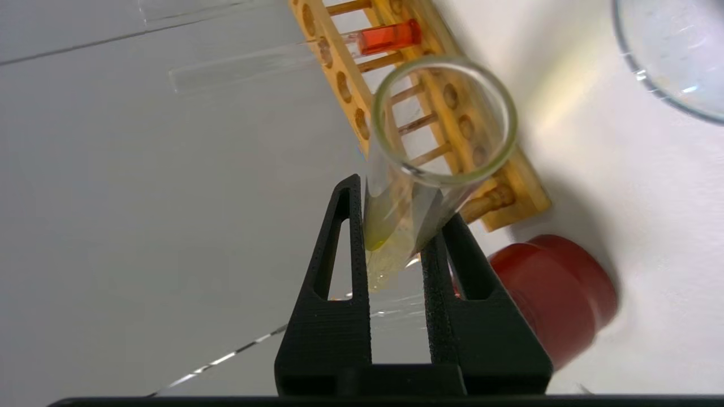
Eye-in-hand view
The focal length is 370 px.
- Quick one: depth of the spot at (517,172)? Use cm. Round it. Write numbers in words.
- twenty-four centimetres
- Quick one: depth of the spot at (87,233)? Use cm. Round it. Write numbers in words.
- thirty-eight centimetres
- Quick one: depth of the spot at (558,190)? Use cm. Round it. Write numbers in words.
- twenty-three centimetres
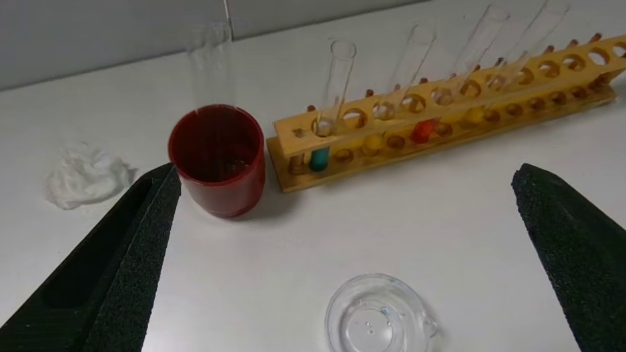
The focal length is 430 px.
- Quick one: depth of the spot at (604,107)? Use cm. Round it. Write numbers in words.
- fifty-two centimetres
- Quick one: depth of the spot at (210,270)? Use cm. Round it. Write numbers in words.
- forty-one centimetres
- Quick one: depth of the spot at (9,33)? Use cm. Round it. Write numbers in words.
- forty-four centimetres
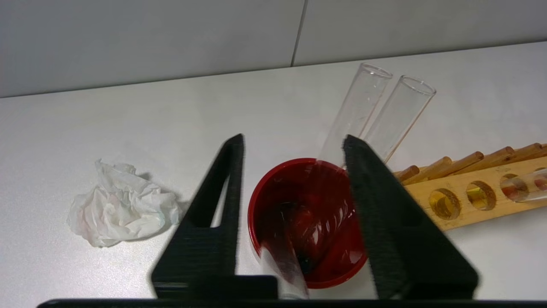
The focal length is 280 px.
- Quick one: depth of the spot at (55,45)? Use cm. Round it. Write numbers in words.
- twenty-five centimetres
- Quick one: depth of the spot at (524,194)? Use cm. Round it. Write numbers in words.
- twenty centimetres
- Quick one: depth of the spot at (224,108)? Use cm. Round it. Write numbers in words.
- thirty-one centimetres
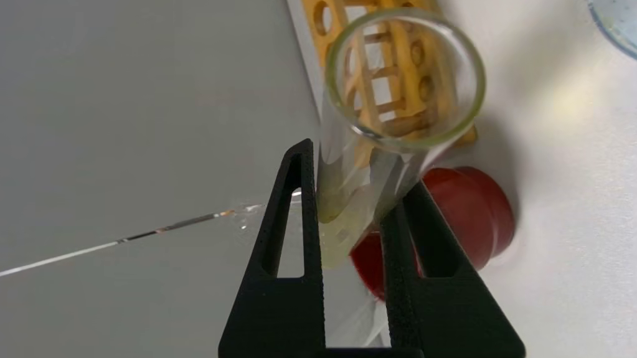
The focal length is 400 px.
- Quick one: depth of the spot at (180,151)? Use cm. Round it. Write numbers in words.
- forty-one centimetres
- Quick one: depth of the spot at (252,311)? Use cm. Round it. Write numbers in words.
- eight centimetres
- Quick one: depth of the spot at (575,6)? Use cm. Round it. Write numbers in words.
- twenty-one centimetres
